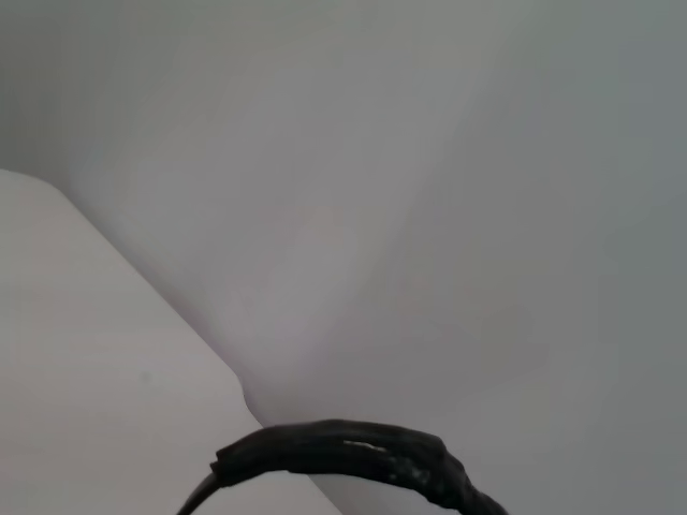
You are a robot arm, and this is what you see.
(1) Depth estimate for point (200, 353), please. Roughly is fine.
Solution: 0.57 metres
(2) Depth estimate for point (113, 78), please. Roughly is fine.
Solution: 0.75 metres
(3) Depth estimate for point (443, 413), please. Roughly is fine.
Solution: 0.47 metres
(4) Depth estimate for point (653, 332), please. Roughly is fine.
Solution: 0.40 metres
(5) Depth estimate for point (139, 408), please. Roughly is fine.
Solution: 0.45 metres
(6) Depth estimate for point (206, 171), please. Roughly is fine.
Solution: 0.64 metres
